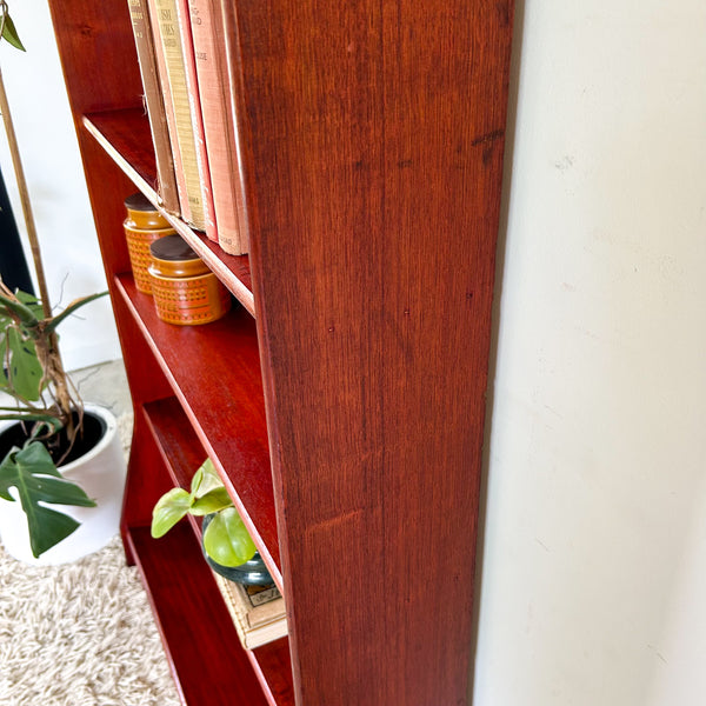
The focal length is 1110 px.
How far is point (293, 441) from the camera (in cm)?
109.8
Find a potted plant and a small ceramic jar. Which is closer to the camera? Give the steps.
Potted plant: at (215, 526), depth ≈ 149.1 cm
Small ceramic jar: at (142, 237), depth ≈ 166.6 cm
Depths: 149.1 < 166.6
Answer: potted plant
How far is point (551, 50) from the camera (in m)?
1.05
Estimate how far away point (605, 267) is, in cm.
105.8
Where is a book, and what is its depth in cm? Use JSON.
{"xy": [254, 612], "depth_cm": 149.9}
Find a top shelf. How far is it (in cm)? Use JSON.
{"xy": [141, 172], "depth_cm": 136.6}
